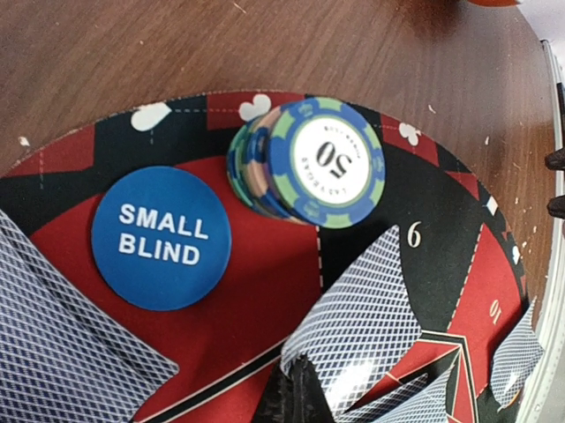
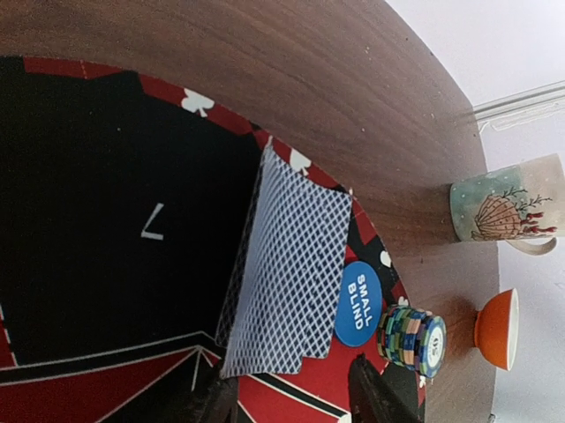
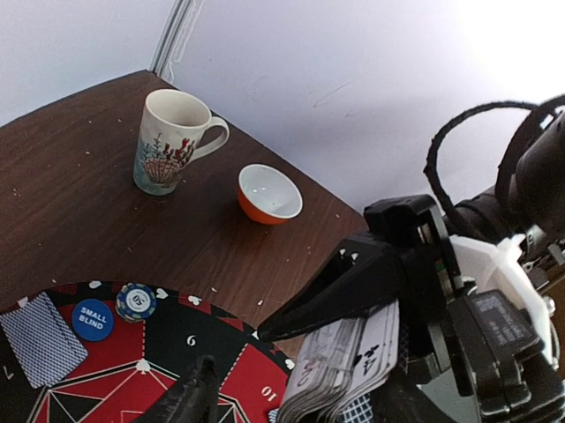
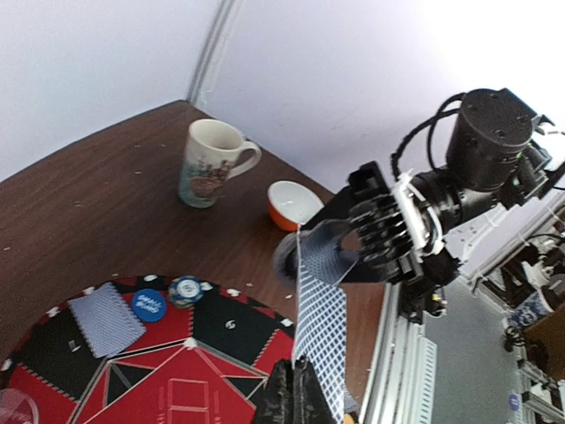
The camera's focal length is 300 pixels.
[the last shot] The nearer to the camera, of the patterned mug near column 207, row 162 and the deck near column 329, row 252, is the deck.
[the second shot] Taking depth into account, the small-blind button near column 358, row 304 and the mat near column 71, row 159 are 6.0 in apart.
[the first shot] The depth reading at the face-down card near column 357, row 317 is 4.5 in.
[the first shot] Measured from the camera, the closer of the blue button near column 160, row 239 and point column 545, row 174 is the blue button near column 160, row 239.
